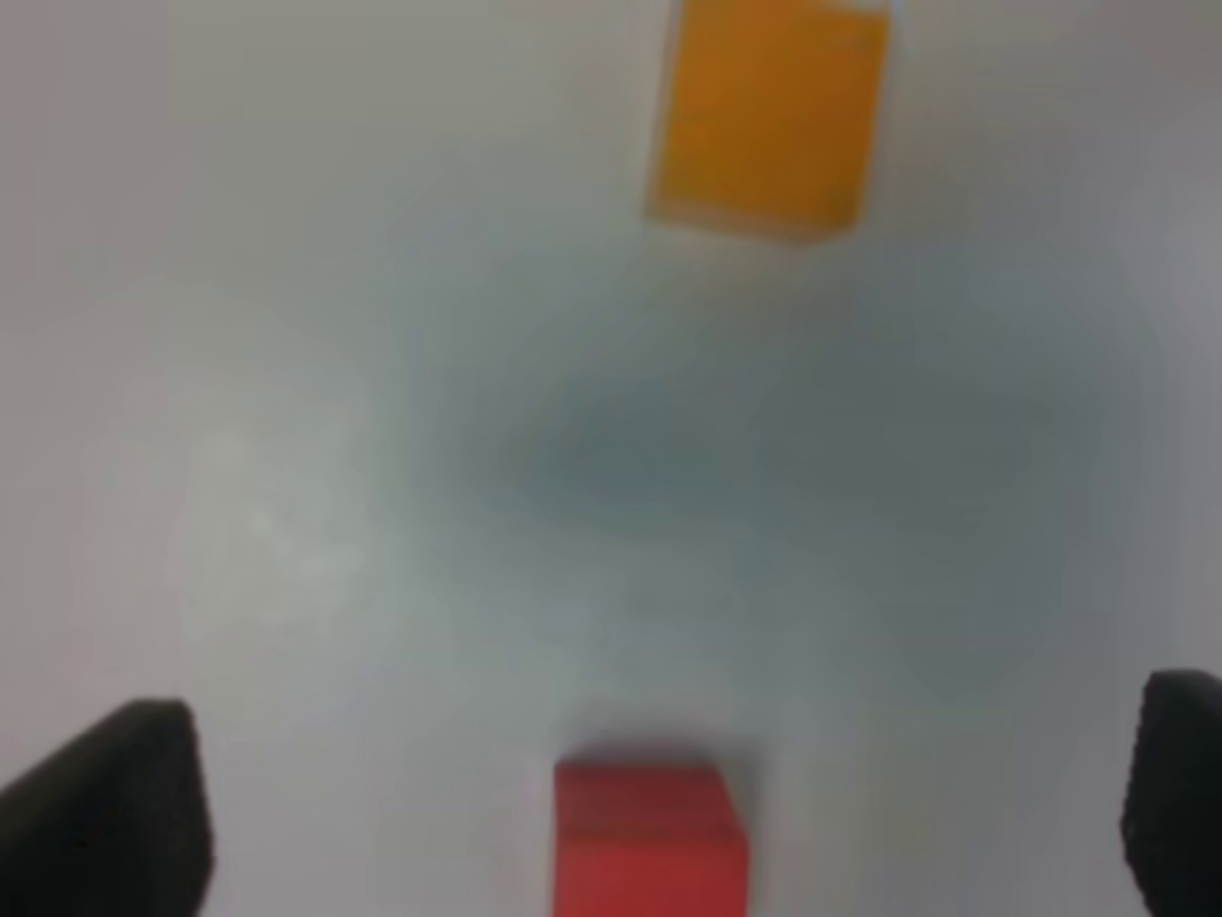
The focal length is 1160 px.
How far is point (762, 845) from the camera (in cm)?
27.2
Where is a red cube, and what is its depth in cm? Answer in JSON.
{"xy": [648, 841], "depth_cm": 23.5}
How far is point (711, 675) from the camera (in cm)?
26.9
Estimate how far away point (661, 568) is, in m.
0.27
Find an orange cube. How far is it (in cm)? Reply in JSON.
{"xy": [772, 115], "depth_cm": 22.3}
